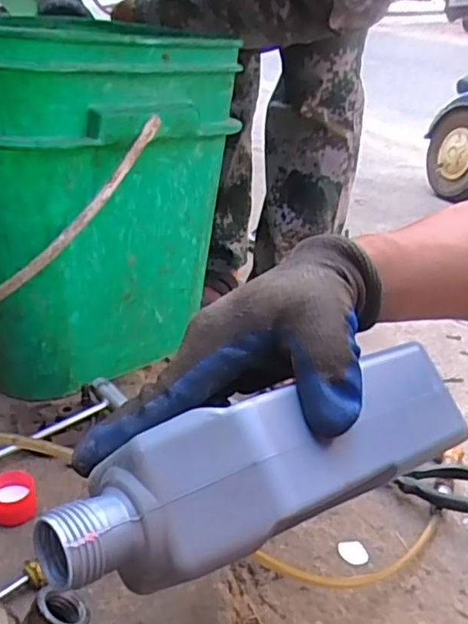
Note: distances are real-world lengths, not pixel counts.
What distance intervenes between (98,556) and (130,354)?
449 mm

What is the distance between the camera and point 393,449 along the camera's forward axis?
0.910ft

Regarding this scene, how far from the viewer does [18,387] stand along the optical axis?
1.984 ft

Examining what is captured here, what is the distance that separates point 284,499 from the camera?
0.231m

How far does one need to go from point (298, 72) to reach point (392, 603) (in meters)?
0.667

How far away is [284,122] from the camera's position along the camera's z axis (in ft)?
2.909

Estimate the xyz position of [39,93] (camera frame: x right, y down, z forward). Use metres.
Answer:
(-0.153, -0.170, 0.477)

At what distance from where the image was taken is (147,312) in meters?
0.652

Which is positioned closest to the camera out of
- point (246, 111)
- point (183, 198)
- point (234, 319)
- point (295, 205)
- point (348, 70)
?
point (234, 319)

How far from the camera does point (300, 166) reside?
0.900 m

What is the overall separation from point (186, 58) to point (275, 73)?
19.10 inches

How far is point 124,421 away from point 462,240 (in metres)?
0.232

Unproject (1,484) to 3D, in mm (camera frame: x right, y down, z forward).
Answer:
(-189, 140, 471)

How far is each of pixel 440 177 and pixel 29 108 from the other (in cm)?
210.7

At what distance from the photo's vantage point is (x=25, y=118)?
48.1cm

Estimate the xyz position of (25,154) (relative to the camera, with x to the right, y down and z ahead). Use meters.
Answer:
(-0.168, -0.126, 0.486)

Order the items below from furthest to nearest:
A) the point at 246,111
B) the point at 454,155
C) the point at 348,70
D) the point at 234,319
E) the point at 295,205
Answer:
1. the point at 454,155
2. the point at 246,111
3. the point at 295,205
4. the point at 348,70
5. the point at 234,319

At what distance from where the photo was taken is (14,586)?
15.74 inches

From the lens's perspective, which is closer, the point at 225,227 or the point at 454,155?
the point at 225,227

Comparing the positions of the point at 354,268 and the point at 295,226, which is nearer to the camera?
the point at 354,268

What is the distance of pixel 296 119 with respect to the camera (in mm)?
867

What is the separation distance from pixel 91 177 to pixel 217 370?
1.034 ft
